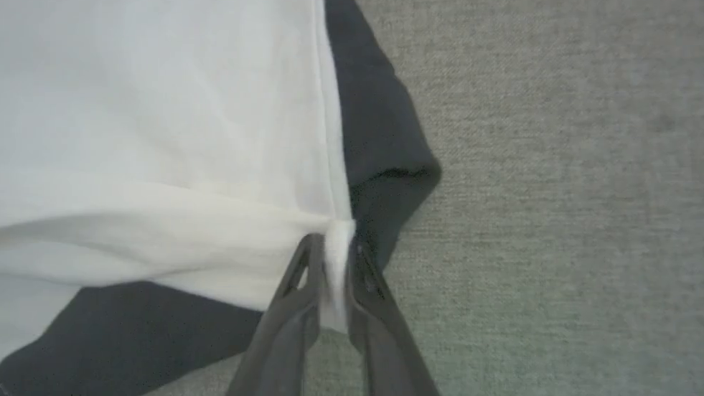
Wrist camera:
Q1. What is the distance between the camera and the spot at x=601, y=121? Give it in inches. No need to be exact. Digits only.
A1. 4

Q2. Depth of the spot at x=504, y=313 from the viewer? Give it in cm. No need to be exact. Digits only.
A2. 10

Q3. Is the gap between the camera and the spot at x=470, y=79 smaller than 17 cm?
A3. Yes

